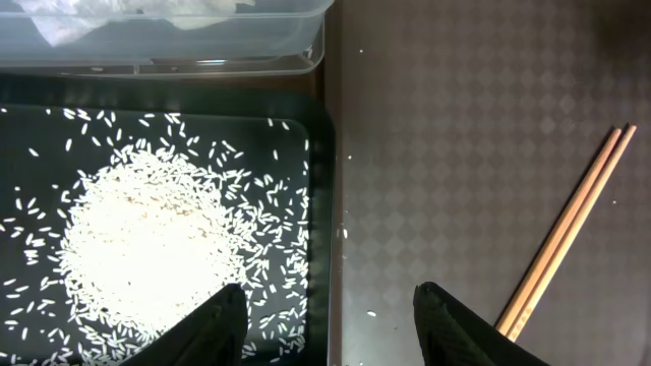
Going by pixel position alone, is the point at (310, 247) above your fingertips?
Yes
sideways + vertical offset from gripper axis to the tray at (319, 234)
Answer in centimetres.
Left: 0.5 centimetres, then down: 5.8 centimetres
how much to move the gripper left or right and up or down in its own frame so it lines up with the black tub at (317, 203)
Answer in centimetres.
Left: 0.6 centimetres, then down: 4.0 centimetres
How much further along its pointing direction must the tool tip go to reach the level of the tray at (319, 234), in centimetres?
About 11.6 centimetres
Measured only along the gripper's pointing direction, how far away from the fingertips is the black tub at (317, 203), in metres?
About 0.126 metres
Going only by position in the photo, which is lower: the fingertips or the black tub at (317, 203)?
The fingertips
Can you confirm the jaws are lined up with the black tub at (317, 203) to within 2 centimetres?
No
